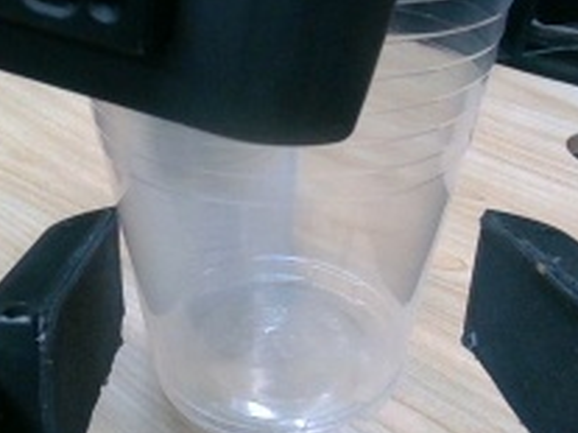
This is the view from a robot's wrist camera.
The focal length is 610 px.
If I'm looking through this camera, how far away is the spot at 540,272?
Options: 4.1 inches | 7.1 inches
4.1 inches
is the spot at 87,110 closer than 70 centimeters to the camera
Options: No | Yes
Yes
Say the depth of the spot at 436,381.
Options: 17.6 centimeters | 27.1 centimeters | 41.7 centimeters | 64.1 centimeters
27.1 centimeters
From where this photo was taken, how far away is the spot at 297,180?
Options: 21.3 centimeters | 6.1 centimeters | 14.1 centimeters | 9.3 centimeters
9.3 centimeters
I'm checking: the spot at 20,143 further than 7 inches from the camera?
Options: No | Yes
Yes
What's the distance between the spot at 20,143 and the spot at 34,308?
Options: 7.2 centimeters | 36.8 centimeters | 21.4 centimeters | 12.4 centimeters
36.8 centimeters
